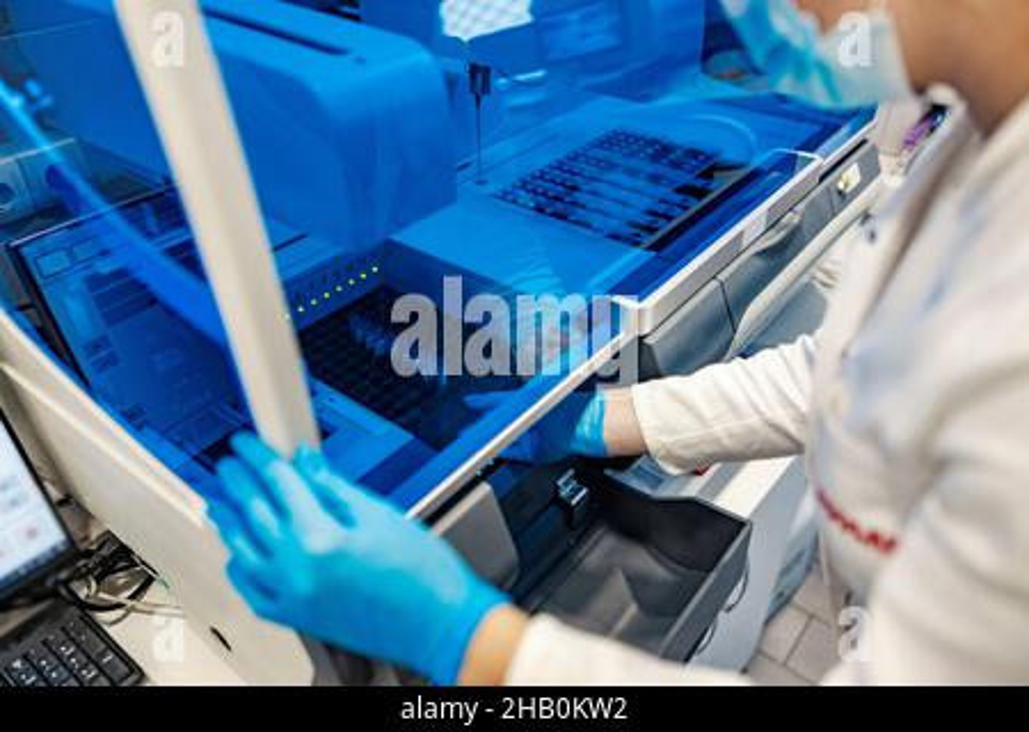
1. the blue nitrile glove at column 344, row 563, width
91 mm
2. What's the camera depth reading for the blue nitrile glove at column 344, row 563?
599 mm
